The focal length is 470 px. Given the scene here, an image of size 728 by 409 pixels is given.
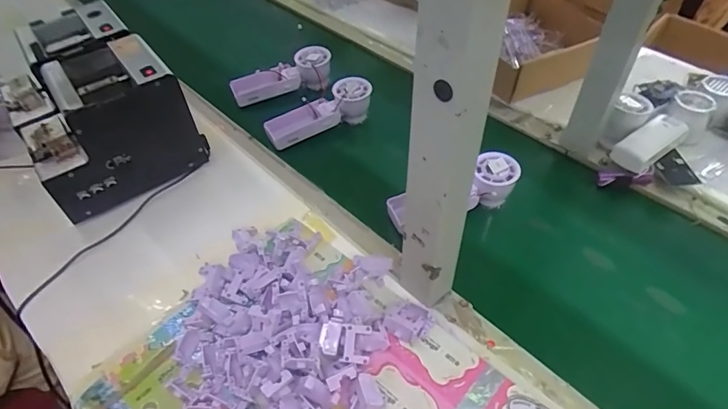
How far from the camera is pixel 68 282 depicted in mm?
547

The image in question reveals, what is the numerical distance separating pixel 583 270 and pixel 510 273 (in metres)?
0.081

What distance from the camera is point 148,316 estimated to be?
53.8 cm

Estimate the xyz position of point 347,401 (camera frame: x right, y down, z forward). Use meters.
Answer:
(-0.015, 0.179, 0.427)

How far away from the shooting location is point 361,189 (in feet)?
2.581

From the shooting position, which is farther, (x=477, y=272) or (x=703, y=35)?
(x=703, y=35)

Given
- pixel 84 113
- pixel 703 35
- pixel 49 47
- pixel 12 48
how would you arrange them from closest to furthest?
pixel 84 113 < pixel 49 47 < pixel 12 48 < pixel 703 35

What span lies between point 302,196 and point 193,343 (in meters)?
0.224

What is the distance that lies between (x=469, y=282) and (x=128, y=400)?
0.391 metres

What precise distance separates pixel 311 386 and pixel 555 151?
0.488 m

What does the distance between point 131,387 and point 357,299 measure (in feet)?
0.761

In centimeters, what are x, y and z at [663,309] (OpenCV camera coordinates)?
(32.2, 11.3, 50.6)

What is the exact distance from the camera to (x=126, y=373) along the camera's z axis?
0.460 metres

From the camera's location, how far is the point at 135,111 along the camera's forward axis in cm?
55.8

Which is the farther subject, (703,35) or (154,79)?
(703,35)

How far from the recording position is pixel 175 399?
0.441 meters

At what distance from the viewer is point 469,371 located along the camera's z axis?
443mm

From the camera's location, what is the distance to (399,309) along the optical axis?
18.65 inches

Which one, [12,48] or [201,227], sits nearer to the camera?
[201,227]

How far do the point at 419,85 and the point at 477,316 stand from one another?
0.898 feet

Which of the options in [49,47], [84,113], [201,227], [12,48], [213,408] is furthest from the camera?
[12,48]

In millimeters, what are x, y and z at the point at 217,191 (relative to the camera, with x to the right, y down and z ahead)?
(-196, -17, 630)

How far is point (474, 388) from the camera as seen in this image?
434 mm
